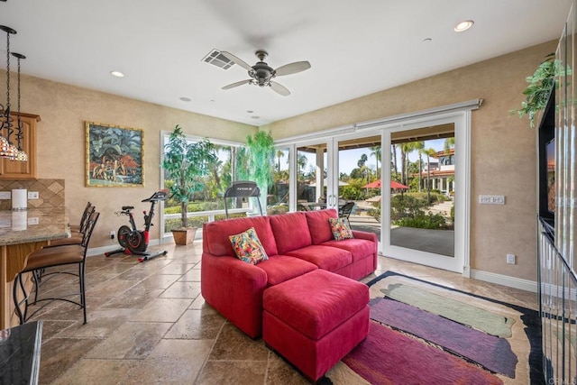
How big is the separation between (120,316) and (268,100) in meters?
4.32

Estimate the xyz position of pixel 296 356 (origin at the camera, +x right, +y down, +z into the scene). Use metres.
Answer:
(0.06, 1.18, 1.67)

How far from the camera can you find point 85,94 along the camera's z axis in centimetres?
435

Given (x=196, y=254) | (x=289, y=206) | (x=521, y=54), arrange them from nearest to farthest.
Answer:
(x=521, y=54) < (x=196, y=254) < (x=289, y=206)

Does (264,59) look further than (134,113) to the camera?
No

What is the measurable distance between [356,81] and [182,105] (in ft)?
12.3

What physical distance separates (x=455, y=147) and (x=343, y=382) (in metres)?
3.63

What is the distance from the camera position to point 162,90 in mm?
4414

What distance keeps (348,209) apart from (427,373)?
341 centimetres

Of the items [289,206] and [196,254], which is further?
[289,206]

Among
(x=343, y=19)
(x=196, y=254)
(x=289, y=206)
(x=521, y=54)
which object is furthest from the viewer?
(x=289, y=206)

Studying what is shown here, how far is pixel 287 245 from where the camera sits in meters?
3.03

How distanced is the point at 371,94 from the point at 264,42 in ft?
8.22

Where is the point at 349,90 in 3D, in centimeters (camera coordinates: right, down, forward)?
(115, -193, 442)

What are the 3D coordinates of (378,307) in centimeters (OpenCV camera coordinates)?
(101, 130, 262)

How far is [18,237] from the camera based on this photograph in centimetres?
154

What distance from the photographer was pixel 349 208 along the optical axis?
4.96m

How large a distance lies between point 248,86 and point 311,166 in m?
2.48

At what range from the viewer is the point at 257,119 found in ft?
21.2

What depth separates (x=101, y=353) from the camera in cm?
189

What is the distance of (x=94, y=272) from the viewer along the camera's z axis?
3564 millimetres

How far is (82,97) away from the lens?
432 centimetres
